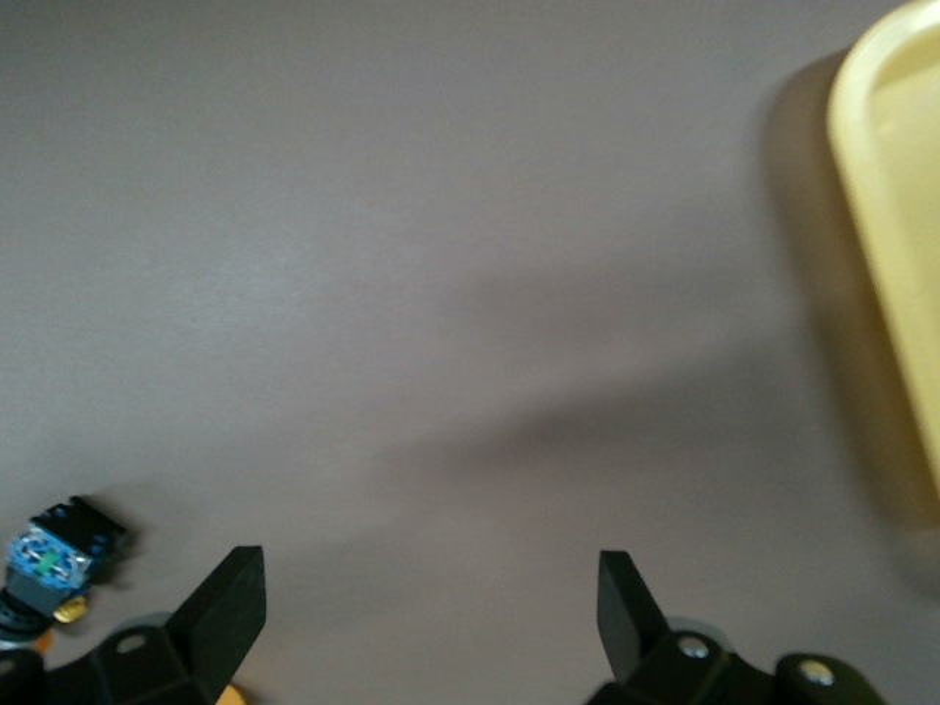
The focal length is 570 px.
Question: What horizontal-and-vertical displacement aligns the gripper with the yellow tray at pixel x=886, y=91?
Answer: 18.6 cm right, 16.1 cm up

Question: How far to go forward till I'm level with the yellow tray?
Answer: about 9.2 cm

